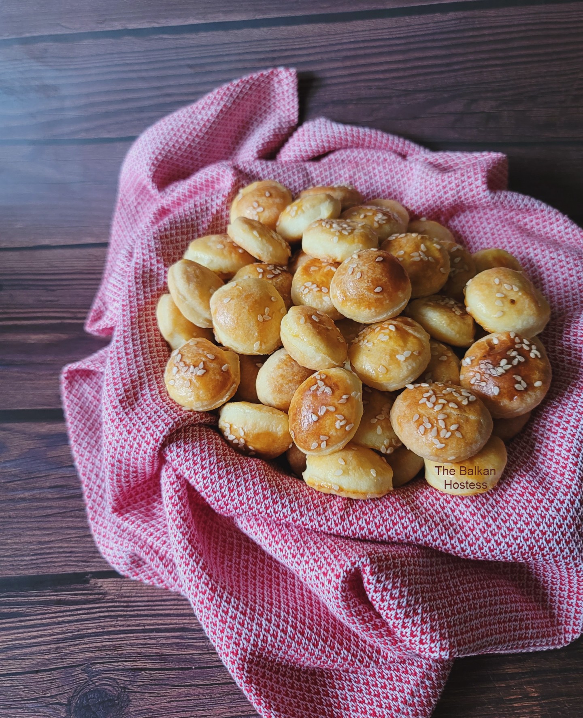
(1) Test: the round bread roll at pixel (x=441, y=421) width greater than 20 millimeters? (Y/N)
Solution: Y
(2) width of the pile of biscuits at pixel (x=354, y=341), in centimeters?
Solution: Approximately 19.9 centimeters.
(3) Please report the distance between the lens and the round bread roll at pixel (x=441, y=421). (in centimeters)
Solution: Roughly 33.2 centimeters.
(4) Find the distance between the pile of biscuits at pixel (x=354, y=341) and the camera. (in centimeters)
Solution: Looks like 36.5 centimeters.
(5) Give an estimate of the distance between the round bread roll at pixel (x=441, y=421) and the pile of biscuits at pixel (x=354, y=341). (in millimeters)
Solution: They're about 63 millimeters apart.
